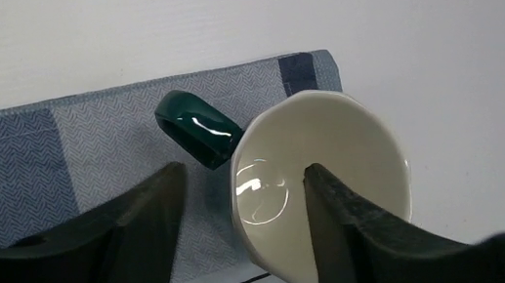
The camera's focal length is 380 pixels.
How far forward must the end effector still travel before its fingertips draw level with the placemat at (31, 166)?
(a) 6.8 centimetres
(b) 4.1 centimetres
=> (b)
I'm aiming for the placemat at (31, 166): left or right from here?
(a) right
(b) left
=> (b)
